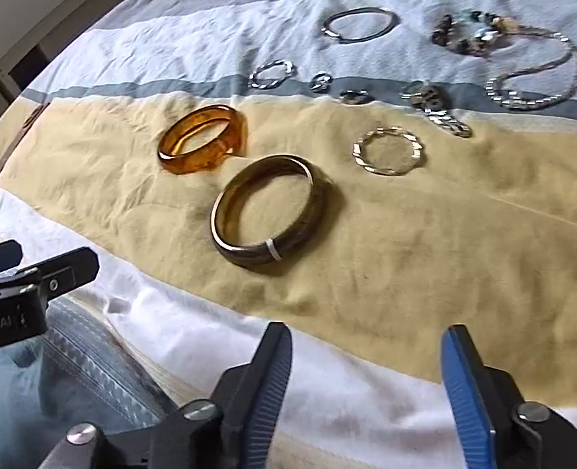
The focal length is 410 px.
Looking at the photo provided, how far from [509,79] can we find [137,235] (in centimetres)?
28.5

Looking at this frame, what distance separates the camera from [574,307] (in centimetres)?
14.1

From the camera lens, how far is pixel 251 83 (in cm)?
34.5

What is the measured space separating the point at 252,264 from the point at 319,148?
0.274 ft

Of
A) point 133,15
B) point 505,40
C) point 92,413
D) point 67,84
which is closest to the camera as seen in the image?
point 92,413

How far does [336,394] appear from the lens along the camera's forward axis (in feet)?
0.532

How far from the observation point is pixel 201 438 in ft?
0.235

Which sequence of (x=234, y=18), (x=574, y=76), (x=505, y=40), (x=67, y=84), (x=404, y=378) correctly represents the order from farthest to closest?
1. (x=67, y=84)
2. (x=234, y=18)
3. (x=505, y=40)
4. (x=574, y=76)
5. (x=404, y=378)

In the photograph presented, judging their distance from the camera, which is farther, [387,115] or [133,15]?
[133,15]

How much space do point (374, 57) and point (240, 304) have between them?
21.6 cm

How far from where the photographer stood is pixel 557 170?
0.596 feet

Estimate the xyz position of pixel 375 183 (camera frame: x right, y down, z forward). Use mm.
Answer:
(47, -28, 218)

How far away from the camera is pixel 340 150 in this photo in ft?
0.791

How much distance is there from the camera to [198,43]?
457mm

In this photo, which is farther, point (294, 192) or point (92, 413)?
point (294, 192)

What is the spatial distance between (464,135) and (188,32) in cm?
43.6

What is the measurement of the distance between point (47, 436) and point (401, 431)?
188 mm

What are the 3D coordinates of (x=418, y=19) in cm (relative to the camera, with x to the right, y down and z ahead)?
(10.8, -19.1, 31.1)

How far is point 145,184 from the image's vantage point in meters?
0.315

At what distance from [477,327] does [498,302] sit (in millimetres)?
15

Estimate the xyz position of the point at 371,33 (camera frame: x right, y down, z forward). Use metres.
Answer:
(0.067, -0.177, 0.323)

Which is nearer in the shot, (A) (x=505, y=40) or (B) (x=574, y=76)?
(B) (x=574, y=76)

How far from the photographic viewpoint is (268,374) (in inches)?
3.69
